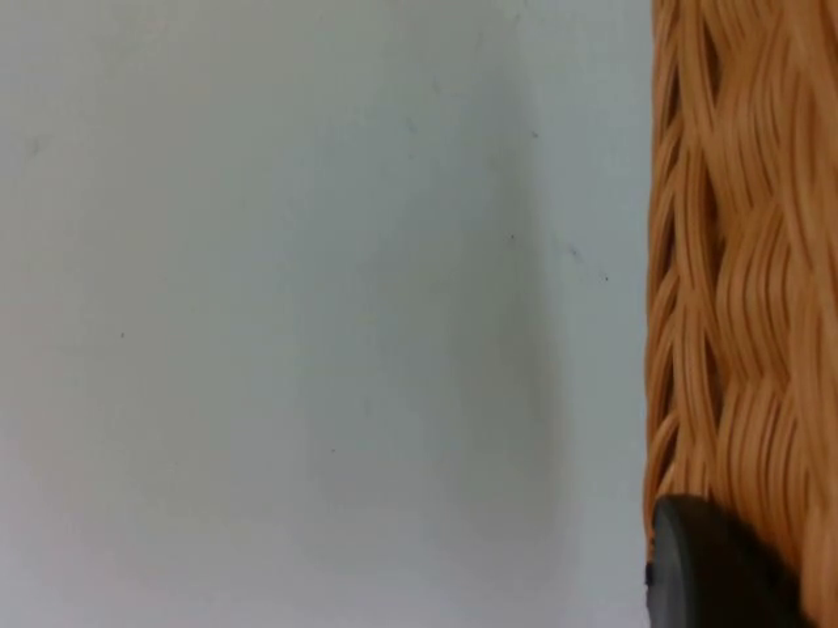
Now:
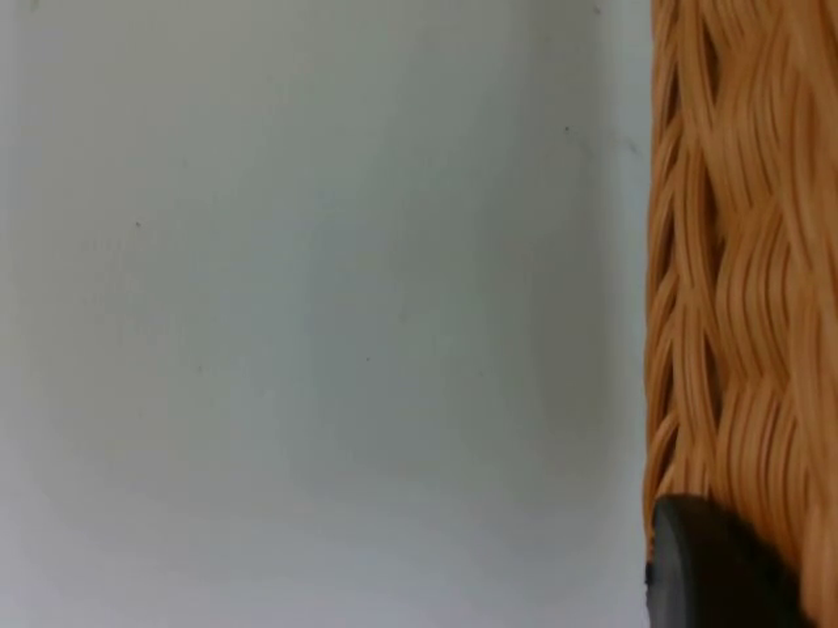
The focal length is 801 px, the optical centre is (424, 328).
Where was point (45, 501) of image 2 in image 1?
[32, 592]
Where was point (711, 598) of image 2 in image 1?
on the gripper
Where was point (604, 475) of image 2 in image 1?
[563, 556]
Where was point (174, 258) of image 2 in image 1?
[156, 363]
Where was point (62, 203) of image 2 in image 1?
[55, 318]
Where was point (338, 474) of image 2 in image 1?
[308, 561]
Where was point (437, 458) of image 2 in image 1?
[402, 543]
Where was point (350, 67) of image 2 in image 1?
[315, 190]
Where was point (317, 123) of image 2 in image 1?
[286, 240]
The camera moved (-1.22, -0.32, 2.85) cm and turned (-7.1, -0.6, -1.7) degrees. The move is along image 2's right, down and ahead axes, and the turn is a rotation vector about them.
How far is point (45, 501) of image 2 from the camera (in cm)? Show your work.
Match in image 1: (32, 592)
Lens distortion: small
With the camera's turn undone = (32, 592) rotated by (7.1, 0.6, 1.7) degrees = (48, 474)
Disparity in y = 474 − 501 = -27 px
Pixels from centre = 474 − 328 = 146 px
Depth = (focal length × move down − pixels from centre × move ahead) / disparity = (801 × (-0.32) − 146 × 2.85) / (-27) = (-256.32 − 416.1) / (-27) = -672.42 / (-27) = 24.9 cm
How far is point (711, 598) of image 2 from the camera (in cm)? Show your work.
Match in image 1: it moves with the camera, so can't triangulate
Estimated depth ≈ 11.2 cm
